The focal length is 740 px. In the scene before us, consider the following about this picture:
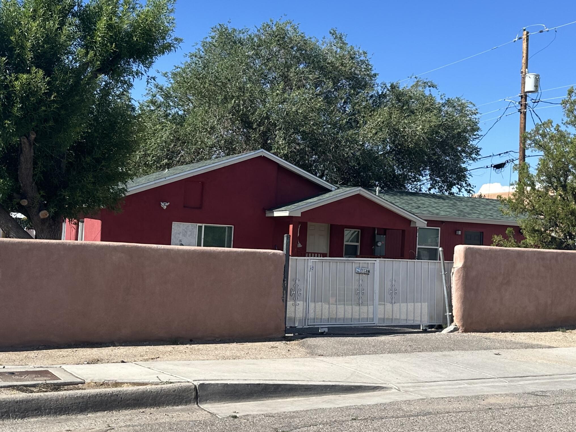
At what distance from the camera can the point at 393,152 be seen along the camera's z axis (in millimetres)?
34224

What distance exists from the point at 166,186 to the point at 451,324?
32.0 feet

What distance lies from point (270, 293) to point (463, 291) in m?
4.28

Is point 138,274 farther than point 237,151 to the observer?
No

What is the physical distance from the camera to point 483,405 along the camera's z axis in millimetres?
8550

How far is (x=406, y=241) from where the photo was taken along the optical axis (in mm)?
25033

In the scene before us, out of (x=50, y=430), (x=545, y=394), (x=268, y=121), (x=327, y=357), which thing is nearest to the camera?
(x=50, y=430)

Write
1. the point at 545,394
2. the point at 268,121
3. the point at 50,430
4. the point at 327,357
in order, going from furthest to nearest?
the point at 268,121, the point at 327,357, the point at 545,394, the point at 50,430

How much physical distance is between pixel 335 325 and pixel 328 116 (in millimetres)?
20314

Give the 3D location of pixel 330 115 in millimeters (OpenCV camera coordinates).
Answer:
(1899, -4477, 33187)

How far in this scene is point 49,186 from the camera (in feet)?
44.2

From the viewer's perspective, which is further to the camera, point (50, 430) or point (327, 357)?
point (327, 357)

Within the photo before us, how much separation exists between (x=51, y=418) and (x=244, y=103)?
24648mm

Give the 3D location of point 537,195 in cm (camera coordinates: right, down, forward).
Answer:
(616, -52, 1805)

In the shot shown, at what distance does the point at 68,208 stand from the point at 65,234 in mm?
12799

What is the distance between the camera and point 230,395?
336 inches

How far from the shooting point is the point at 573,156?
1778 cm

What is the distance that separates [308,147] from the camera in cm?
3182

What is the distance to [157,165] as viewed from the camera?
1271 inches

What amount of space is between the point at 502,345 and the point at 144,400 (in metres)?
7.81

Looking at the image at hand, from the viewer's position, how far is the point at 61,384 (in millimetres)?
8157

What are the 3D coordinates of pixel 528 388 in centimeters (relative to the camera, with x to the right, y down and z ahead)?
(321, 231, 976)

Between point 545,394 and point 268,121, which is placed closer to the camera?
point 545,394
